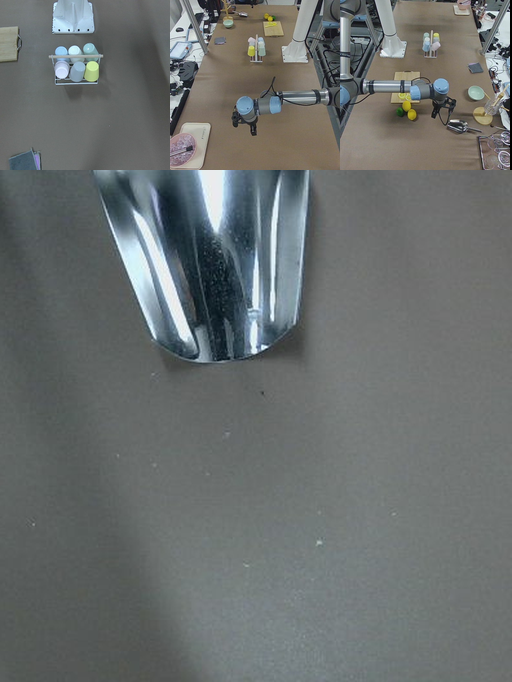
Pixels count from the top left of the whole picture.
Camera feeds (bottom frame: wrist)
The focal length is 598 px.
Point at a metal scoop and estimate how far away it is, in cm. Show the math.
Pixel: (202, 223)
Edges: (110, 228), (305, 228)
Size in the image = 305 - 110 = 195 px
True size ≈ 8.8 cm
Depth = focal length · true size / size in the image = 598 · 8.8 / 195 = 27.0 cm
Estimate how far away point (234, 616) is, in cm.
29.9
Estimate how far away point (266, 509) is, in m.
0.30
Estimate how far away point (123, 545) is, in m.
0.30
